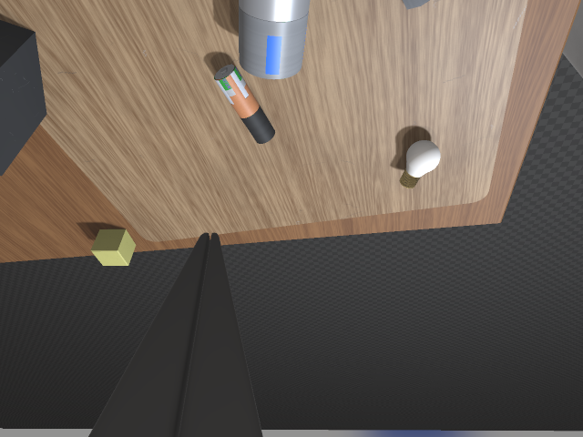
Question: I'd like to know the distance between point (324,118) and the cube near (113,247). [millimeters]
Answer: 216 mm.

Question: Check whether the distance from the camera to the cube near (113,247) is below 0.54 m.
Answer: Yes.

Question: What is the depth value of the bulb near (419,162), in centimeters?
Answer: 24.9 cm.

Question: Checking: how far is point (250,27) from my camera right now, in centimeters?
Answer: 17.7 cm.

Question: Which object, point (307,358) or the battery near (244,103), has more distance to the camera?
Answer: Point (307,358).

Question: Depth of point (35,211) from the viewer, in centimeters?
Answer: 33.6 cm.

